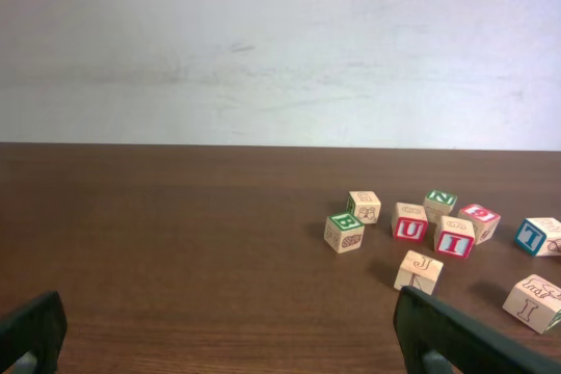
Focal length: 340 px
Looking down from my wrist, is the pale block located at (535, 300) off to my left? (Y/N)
N

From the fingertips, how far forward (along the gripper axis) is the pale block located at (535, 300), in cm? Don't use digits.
Fourteen centimetres

